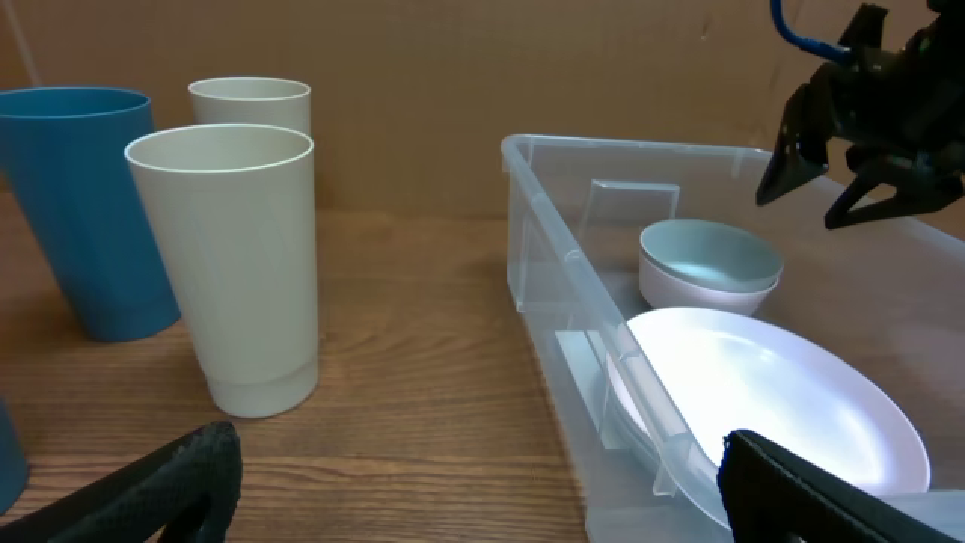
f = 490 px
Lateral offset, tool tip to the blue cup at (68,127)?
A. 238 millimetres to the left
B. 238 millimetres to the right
A

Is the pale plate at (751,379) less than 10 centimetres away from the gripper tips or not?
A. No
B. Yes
A

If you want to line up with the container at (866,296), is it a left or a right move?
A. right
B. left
A

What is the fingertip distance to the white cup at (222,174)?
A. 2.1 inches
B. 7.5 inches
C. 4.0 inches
B

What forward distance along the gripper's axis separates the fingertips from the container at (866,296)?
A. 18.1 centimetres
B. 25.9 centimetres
B

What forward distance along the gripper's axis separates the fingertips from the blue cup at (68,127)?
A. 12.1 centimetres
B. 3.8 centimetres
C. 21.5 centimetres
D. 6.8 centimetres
C

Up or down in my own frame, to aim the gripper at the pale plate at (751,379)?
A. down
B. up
A

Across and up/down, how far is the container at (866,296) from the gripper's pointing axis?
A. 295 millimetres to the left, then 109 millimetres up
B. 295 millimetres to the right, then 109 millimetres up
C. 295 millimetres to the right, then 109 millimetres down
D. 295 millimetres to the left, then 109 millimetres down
C

